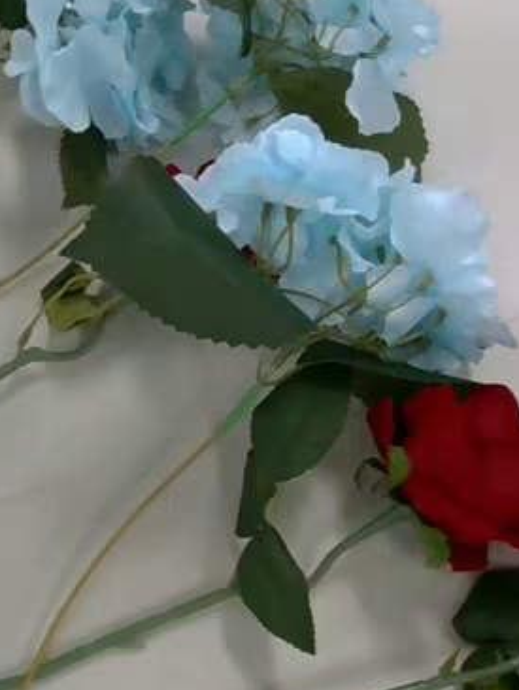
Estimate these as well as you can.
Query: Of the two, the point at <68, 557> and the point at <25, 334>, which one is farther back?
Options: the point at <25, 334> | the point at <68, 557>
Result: the point at <25, 334>
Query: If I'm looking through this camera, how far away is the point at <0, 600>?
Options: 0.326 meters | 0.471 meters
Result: 0.326 meters
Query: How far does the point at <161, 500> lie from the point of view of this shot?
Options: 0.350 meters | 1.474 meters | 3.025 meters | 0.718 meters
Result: 0.350 meters
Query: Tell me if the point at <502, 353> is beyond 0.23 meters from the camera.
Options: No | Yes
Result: Yes
